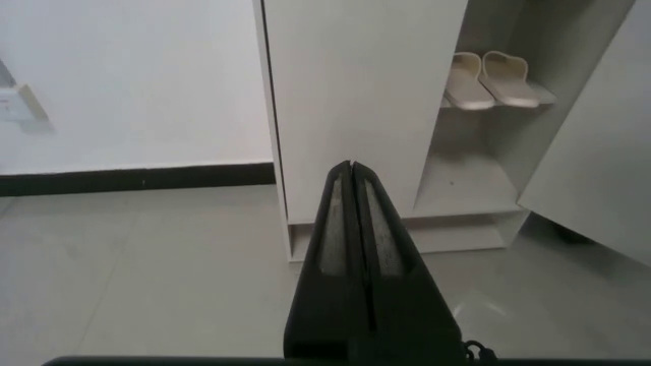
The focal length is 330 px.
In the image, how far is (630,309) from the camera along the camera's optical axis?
2.143 ft

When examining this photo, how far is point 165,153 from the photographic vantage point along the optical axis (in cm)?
80.8

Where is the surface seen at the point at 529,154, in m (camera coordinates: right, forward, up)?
(0.396, 0.637, 0.062)

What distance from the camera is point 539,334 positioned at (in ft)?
2.029

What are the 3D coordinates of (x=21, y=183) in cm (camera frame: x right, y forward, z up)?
(-74.8, 83.4, 0.7)

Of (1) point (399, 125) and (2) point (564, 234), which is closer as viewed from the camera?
(1) point (399, 125)

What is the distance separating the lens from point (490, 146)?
77.7 centimetres

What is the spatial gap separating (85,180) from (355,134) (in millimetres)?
729

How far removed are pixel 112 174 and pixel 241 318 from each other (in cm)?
50.1

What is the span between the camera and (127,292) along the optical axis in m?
0.677

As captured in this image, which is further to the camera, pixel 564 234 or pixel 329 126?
pixel 564 234

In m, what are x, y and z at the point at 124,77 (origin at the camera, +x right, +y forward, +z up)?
(-0.405, 0.684, 0.222)

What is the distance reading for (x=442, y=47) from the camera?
419 mm

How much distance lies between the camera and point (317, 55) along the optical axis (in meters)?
0.407

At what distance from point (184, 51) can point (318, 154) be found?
37.1cm

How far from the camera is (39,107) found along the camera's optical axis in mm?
712

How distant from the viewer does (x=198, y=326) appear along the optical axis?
2.049 ft

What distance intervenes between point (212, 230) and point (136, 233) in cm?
17.5

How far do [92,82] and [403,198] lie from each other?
66.7cm

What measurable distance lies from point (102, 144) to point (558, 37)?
94.7 cm

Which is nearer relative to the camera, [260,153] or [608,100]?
[608,100]
